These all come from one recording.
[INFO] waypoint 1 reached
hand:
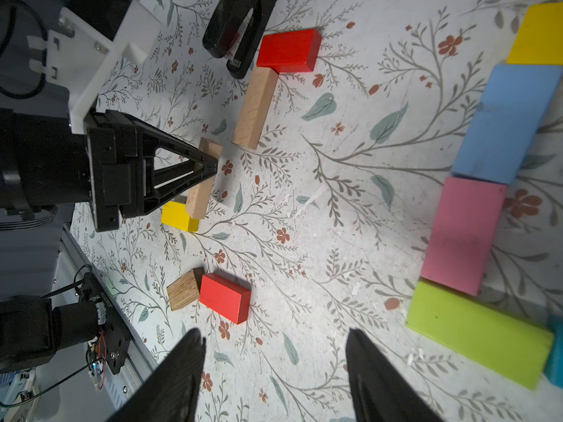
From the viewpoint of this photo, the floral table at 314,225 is 21.0 centimetres away.
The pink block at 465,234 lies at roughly 14.1 centimetres from the camera.
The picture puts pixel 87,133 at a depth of 13.7 centimetres.
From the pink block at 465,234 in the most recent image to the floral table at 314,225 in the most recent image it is 10.5 centimetres.
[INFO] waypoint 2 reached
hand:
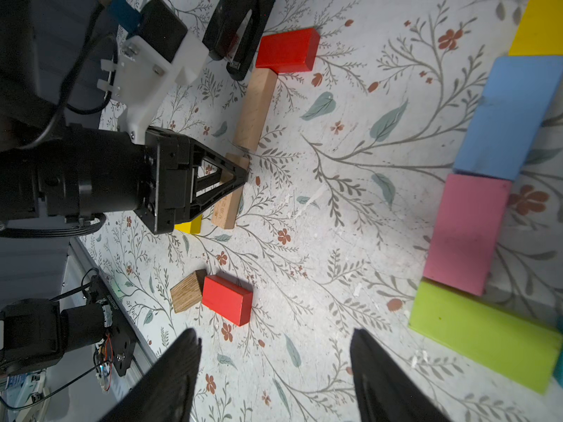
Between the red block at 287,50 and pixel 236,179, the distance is 12.1 centimetres.
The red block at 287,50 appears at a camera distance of 21.6 centimetres.
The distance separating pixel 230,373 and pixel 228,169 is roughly 20.0 centimetres.
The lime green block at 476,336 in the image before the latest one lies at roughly 13.6 centimetres from the camera.
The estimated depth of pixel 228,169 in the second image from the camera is 22.2 centimetres.
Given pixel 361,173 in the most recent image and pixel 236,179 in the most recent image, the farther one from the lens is pixel 236,179 in the most recent image.
